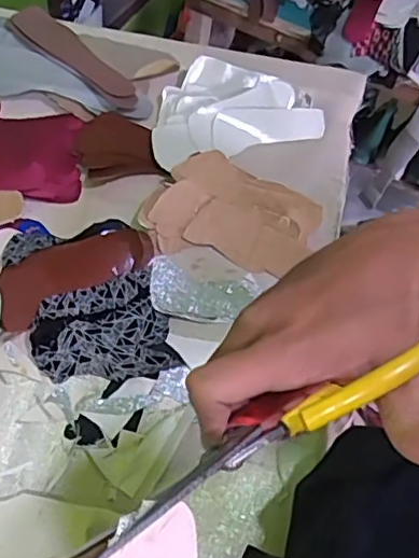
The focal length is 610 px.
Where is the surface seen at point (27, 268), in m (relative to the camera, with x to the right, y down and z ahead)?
(-0.217, -0.012, 0.713)

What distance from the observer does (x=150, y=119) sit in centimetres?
89.1

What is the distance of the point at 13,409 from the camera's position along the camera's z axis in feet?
2.182

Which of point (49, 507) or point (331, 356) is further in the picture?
point (49, 507)

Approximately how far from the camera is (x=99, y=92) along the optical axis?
34.00 inches

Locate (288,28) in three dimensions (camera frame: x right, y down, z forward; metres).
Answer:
(0.152, -0.491, 1.204)

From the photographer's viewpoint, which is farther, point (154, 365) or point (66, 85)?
point (66, 85)

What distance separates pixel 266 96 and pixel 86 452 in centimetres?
55.2

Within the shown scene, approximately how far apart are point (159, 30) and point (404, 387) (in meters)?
1.851

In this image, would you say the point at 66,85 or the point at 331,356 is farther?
the point at 66,85

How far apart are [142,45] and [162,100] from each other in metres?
0.115

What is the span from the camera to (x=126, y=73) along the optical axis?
0.897m

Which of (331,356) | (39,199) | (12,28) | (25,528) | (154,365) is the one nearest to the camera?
(331,356)

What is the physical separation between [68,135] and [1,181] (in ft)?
0.415

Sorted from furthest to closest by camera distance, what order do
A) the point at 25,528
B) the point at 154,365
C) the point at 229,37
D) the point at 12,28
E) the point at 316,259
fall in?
the point at 229,37 > the point at 12,28 > the point at 154,365 > the point at 25,528 > the point at 316,259

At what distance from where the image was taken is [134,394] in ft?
2.266

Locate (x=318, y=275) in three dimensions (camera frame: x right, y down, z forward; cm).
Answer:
(5.5, -0.2, 32.4)

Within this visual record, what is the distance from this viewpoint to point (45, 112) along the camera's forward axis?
34.15 inches

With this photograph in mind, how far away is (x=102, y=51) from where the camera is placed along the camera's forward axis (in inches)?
35.89

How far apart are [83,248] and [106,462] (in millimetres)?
250

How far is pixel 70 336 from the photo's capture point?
699mm

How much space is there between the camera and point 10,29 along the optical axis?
0.885 metres

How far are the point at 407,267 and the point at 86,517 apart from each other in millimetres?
437
